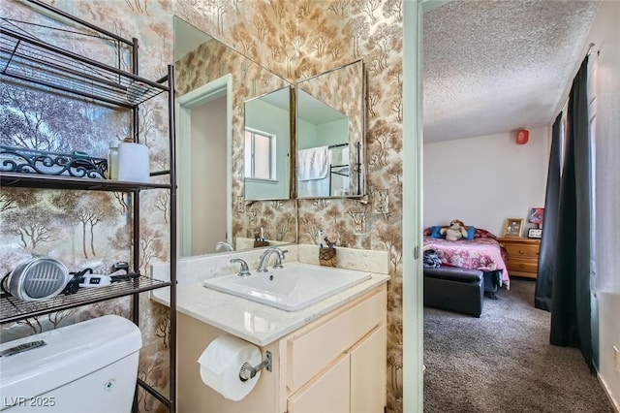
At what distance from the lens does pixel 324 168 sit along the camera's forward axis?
173 centimetres

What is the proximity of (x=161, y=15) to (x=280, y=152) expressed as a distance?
898mm

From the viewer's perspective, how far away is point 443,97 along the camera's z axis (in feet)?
11.2

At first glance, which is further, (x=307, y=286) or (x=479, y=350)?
(x=479, y=350)

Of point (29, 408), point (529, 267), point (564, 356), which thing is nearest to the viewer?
point (29, 408)

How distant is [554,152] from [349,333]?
3.69m

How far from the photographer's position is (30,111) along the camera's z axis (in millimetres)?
845

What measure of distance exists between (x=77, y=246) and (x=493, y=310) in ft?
12.2

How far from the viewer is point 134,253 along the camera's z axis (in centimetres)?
104

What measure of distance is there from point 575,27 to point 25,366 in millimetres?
3493

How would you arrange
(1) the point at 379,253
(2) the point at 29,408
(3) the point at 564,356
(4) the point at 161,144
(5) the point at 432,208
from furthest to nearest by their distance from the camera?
(5) the point at 432,208
(3) the point at 564,356
(1) the point at 379,253
(4) the point at 161,144
(2) the point at 29,408

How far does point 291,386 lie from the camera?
0.84m

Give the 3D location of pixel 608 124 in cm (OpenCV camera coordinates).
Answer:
(168, -46, 156)

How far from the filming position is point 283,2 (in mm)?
1724

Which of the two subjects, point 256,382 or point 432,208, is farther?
point 432,208

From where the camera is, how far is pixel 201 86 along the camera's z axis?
1.36 meters

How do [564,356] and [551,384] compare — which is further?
[564,356]

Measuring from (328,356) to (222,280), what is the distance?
577mm

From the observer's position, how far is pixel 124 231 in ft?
3.37

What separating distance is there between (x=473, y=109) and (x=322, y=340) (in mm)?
4000

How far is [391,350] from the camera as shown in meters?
1.44

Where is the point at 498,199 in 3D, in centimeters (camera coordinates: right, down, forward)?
(336, -13, 496)

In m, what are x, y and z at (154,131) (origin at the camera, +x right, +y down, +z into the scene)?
(-0.63, -0.30, 1.12)
